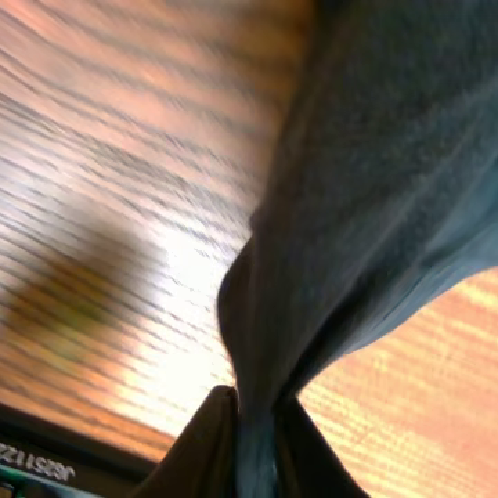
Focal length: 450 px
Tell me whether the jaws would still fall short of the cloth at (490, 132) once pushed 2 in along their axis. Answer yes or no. Yes
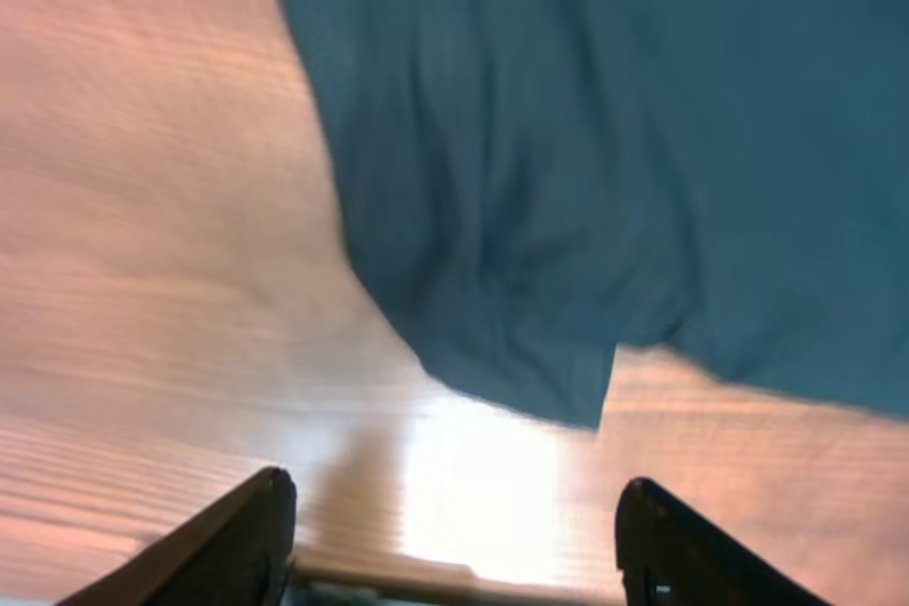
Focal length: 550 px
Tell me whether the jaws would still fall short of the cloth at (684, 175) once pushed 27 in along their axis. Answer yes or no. No
